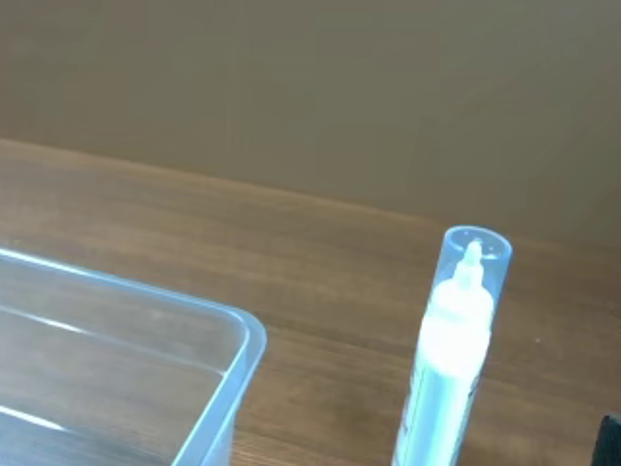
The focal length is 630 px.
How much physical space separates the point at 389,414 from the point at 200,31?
394mm

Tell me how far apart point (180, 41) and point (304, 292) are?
0.925 ft

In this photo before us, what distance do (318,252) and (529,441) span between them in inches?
9.16

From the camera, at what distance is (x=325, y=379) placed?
0.390m

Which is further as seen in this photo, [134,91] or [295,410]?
[134,91]

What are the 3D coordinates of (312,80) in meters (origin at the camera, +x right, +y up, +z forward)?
(0.002, 0.142, 0.580)

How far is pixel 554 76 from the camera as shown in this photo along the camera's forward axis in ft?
1.735

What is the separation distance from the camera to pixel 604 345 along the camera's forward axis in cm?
45.7

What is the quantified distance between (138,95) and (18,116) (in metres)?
0.151

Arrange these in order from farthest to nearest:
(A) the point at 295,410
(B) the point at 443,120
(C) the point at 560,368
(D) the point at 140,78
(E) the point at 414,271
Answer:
1. (D) the point at 140,78
2. (B) the point at 443,120
3. (E) the point at 414,271
4. (C) the point at 560,368
5. (A) the point at 295,410

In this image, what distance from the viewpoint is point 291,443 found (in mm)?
341

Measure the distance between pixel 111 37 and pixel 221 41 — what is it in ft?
0.378

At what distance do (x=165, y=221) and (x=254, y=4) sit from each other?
21.0cm

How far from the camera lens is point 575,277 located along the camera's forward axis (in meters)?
0.541

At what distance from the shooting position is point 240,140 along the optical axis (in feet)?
2.051

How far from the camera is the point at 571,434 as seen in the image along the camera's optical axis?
14.61 inches

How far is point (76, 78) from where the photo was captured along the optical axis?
2.093ft

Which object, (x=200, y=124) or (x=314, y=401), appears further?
(x=200, y=124)

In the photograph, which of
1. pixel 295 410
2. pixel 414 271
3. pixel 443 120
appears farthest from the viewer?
pixel 443 120

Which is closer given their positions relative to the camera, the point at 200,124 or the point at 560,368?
the point at 560,368

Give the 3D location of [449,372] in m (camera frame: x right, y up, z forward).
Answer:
(0.059, -0.059, 0.269)

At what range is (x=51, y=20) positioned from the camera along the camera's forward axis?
614mm

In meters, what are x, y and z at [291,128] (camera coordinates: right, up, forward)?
(-0.018, 0.102, 0.607)
